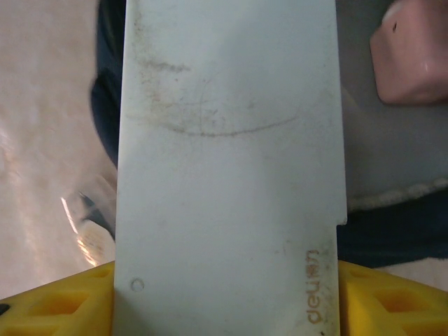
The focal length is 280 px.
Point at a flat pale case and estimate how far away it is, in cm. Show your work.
Pixel: (231, 176)
Endpoints: (118, 168), (344, 168)
Apparent size = 344 - 118 = 226 px
Actual size ≈ 6.0 cm
Distance = focal length * actual size / apparent size = 280 * 6.0 / 226 = 7.4 cm
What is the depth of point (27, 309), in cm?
6.3
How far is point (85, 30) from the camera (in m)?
0.24
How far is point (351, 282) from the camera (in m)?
0.07
